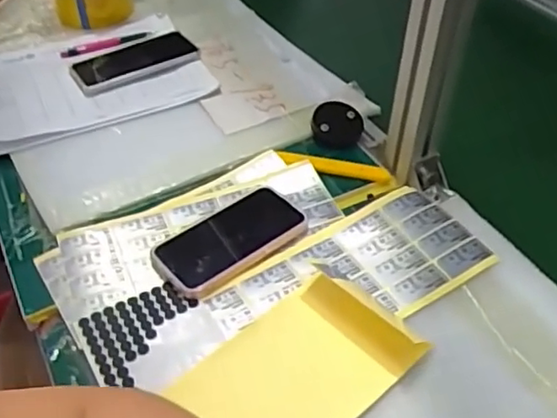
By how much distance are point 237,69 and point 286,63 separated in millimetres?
65

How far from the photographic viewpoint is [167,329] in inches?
21.57

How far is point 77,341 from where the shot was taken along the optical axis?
21.12 inches

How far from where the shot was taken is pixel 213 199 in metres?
0.656

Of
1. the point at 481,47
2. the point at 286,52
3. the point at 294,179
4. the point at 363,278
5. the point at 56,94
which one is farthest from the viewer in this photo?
the point at 481,47

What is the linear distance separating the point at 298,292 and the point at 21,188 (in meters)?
0.339

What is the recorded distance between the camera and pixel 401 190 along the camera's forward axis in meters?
0.660

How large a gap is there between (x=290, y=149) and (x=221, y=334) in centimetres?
25.1

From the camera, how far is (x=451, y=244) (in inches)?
23.69

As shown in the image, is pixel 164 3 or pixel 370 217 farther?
pixel 164 3

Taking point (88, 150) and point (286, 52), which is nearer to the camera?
point (88, 150)

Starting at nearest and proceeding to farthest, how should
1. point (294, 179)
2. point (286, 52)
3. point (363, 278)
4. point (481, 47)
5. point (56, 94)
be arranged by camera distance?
1. point (363, 278)
2. point (294, 179)
3. point (56, 94)
4. point (286, 52)
5. point (481, 47)

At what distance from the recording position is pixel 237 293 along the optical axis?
56.5 cm

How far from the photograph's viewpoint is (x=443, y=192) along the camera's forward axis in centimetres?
65.8

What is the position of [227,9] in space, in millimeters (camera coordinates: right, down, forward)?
(-76, -299, 936)

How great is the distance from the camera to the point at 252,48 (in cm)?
86.8

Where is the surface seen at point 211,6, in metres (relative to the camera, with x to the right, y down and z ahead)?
(-0.100, -0.304, 0.937)

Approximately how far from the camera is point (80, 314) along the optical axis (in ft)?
1.825

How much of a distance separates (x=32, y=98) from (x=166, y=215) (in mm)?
283

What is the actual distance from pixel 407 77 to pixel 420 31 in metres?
0.056

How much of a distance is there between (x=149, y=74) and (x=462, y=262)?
46.2 cm

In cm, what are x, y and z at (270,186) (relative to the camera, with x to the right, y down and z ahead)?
(-0.9, -2.4, 66.0)
